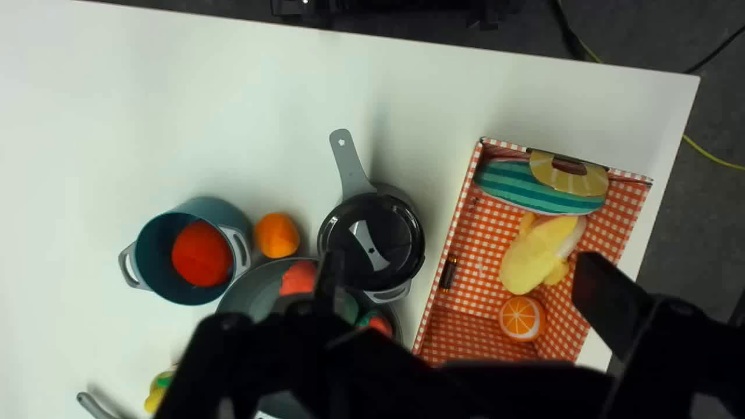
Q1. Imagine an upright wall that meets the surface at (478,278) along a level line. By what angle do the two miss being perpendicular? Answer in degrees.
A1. 1°

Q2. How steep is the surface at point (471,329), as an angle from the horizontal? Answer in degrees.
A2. 73°

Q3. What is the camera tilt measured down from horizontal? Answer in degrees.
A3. 73°

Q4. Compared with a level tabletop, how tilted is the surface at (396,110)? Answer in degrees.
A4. 0°

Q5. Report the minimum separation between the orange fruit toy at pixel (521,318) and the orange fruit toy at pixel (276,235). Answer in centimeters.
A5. 26.4 centimeters

